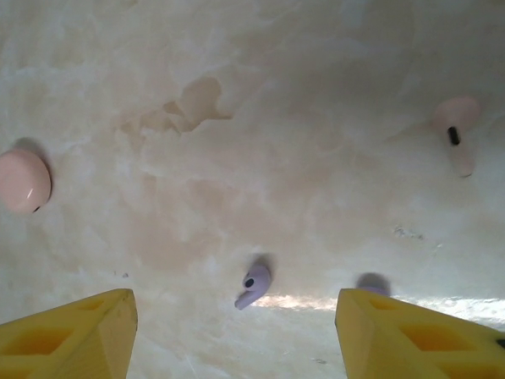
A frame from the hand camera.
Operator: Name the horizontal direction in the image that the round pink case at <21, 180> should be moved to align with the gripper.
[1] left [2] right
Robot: 2
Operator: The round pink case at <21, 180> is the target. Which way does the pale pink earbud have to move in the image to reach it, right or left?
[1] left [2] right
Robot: 1
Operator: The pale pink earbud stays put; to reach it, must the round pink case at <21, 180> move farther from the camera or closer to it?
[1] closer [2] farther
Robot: 1
